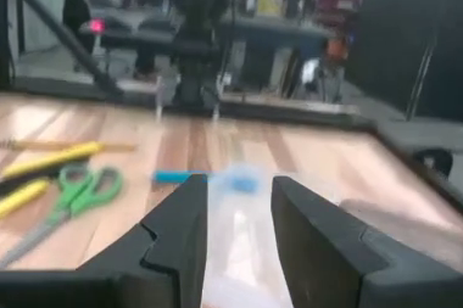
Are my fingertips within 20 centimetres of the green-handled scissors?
Nope
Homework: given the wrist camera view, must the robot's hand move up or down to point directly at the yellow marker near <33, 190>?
Down
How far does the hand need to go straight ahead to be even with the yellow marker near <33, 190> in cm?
About 27.3 centimetres
